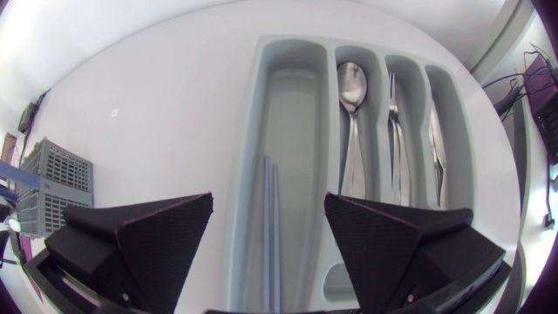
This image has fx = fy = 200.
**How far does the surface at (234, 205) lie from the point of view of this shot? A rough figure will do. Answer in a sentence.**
I'd say 16 cm.

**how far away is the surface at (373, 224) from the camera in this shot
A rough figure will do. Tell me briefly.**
Approximately 6 cm.

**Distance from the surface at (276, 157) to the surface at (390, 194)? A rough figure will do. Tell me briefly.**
Straight line: 13 cm.

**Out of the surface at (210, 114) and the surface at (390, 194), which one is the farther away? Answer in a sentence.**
The surface at (210, 114), it's more distant.

